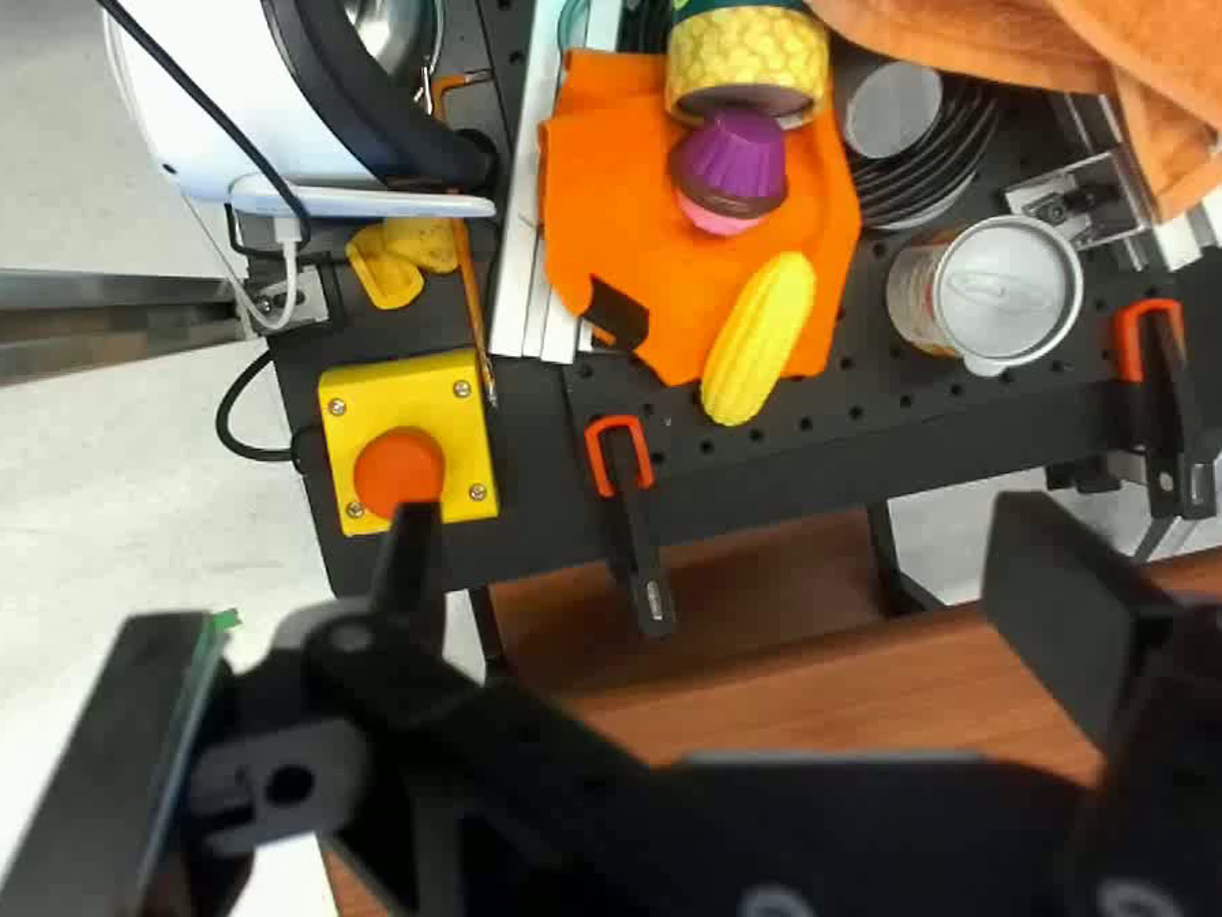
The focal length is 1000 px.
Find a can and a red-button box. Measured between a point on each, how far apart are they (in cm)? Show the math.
Can: at (1004, 294), depth ≈ 46.2 cm
Red-button box: at (471, 440), depth ≈ 46.7 cm
Offset across the image ≈ 25.6 cm
Depth offset = 46.7 - 46.2 = 0.5 cm
Straight-line distance = sqrt(offset across the image^2 + depth offset^2) = sqrt(25.6^2 + 0.5^2) = 25.6 cm
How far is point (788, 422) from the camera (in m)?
0.514
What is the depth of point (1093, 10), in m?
0.398
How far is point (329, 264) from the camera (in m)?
0.495
